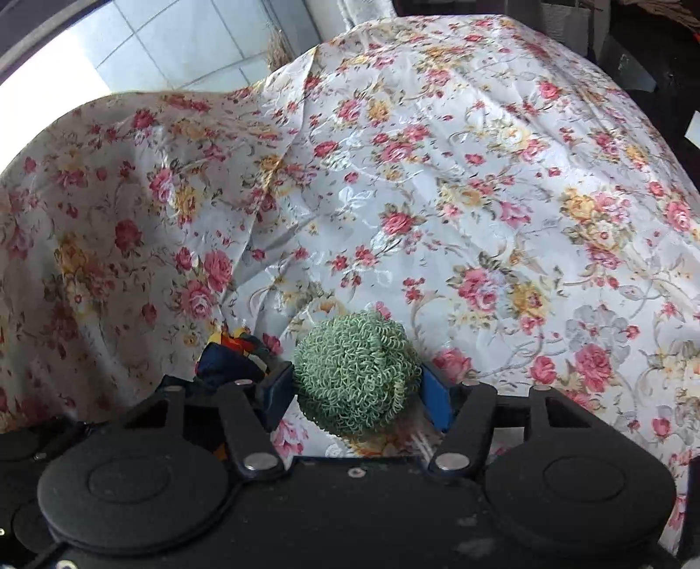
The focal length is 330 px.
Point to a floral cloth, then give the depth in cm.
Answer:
(503, 210), 19.8 cm

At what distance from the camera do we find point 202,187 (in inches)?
8.49

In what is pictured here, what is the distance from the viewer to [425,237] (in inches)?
8.18

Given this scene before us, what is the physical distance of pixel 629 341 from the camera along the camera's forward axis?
5.36 inches

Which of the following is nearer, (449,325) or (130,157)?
(449,325)

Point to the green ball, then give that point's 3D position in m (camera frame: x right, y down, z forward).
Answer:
(355, 372), at (-0.001, 0.032, 0.124)

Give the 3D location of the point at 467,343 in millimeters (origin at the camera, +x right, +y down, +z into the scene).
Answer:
(59, 30, 170)

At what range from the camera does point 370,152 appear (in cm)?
26.3

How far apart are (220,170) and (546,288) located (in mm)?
249

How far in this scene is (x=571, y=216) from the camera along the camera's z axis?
18.2 cm

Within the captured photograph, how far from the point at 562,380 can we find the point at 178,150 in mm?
308

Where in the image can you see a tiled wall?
(184, 48)

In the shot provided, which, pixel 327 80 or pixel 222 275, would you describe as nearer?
pixel 222 275

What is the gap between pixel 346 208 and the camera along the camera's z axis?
0.241 meters

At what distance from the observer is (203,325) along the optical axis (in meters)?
0.210

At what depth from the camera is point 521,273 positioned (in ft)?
0.582

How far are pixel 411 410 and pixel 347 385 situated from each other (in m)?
0.057

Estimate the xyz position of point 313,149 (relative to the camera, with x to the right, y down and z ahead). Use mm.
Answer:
(-43, -132, 286)

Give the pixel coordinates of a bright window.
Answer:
(26, 79)

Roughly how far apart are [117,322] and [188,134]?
0.547 feet

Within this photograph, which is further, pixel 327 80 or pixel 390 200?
pixel 327 80
